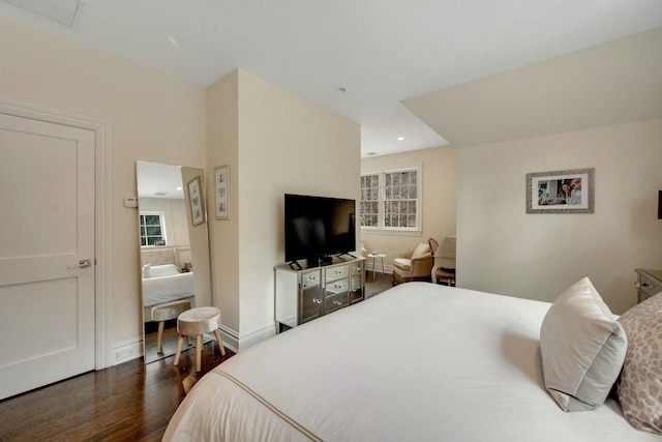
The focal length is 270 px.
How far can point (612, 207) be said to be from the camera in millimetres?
3018

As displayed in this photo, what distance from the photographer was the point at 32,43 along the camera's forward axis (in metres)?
2.03

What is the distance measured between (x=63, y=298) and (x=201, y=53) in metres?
2.33

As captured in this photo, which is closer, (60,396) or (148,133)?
(60,396)

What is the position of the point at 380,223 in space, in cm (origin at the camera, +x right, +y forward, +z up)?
(118, 652, -5)

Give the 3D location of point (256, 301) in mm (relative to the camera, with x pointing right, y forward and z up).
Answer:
(-767, 2770, -825)

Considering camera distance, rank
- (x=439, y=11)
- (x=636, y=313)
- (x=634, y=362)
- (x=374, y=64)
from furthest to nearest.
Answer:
1. (x=374, y=64)
2. (x=439, y=11)
3. (x=636, y=313)
4. (x=634, y=362)

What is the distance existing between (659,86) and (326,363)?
3772mm

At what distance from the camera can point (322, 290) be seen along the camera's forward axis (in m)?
3.06

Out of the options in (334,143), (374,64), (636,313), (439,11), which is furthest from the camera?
(334,143)

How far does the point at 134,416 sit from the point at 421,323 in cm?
194

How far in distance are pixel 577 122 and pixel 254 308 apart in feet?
13.5

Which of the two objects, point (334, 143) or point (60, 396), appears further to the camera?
point (334, 143)

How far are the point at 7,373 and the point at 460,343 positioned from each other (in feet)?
9.99

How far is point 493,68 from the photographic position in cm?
262

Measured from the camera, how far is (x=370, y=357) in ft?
3.94

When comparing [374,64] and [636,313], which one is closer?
[636,313]

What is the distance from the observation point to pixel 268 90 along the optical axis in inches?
113

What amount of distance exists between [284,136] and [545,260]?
11.6ft

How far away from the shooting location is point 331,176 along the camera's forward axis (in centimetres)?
370

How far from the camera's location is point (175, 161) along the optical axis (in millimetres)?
2773

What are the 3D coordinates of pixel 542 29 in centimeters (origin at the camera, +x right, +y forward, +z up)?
(160, 205, 145)

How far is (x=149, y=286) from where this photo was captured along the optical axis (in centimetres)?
255
